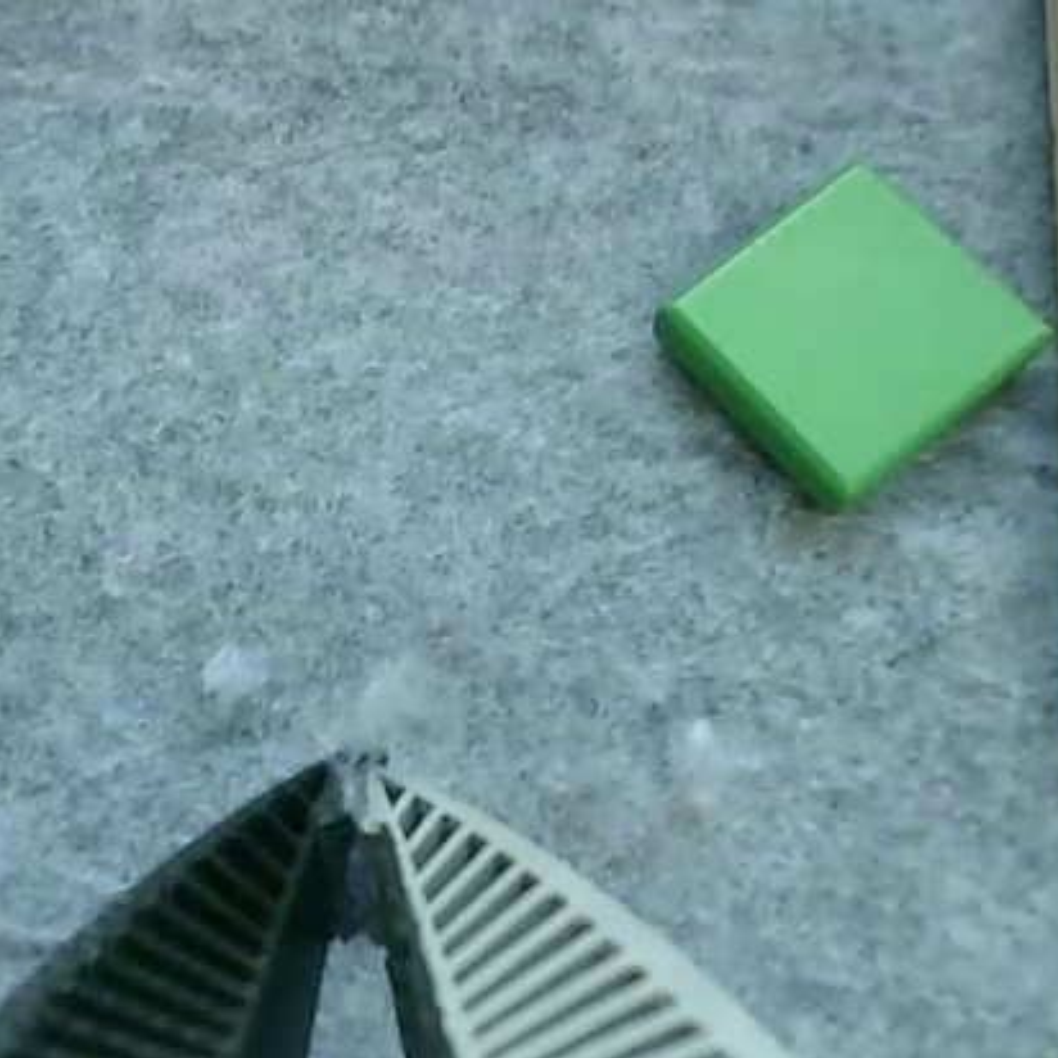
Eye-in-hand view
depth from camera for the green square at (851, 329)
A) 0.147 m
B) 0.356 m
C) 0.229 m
A
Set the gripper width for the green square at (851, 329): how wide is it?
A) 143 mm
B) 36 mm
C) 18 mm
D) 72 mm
B
